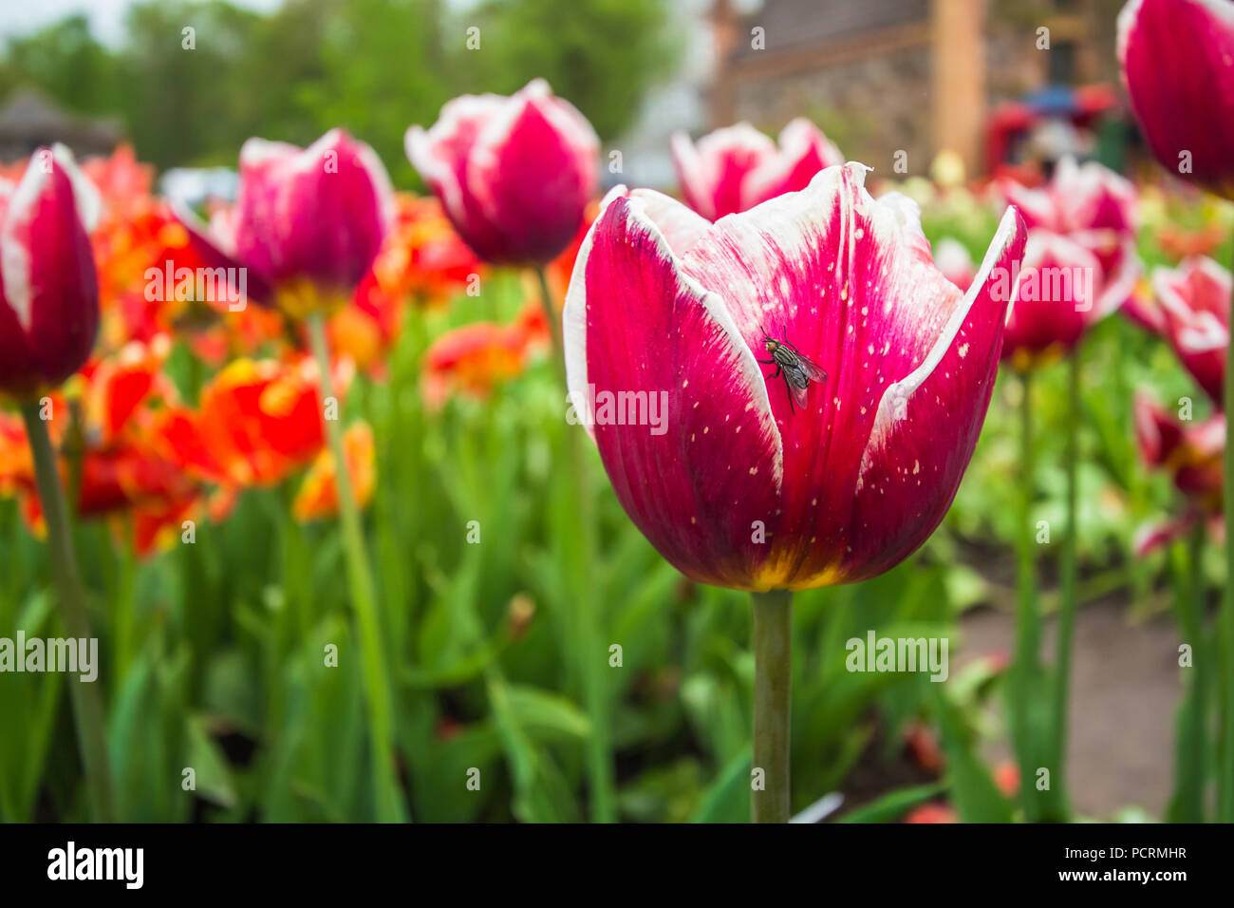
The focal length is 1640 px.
Give me the depth of the spot at (x=256, y=441). Answer: 49.9 centimetres
Give me the depth of the red tulip at (x=744, y=415). Answer: 21.2 centimetres
Give me the depth of the tulip stem at (x=585, y=596). Answer: 46.1 centimetres
Give me the depth of the tulip petal at (x=864, y=356). Answer: 21.2 centimetres
Give me the depth of the spot at (x=1191, y=293). Answer: 37.4 centimetres
Give me the depth of the spot at (x=858, y=237). Answer: 21.0 centimetres
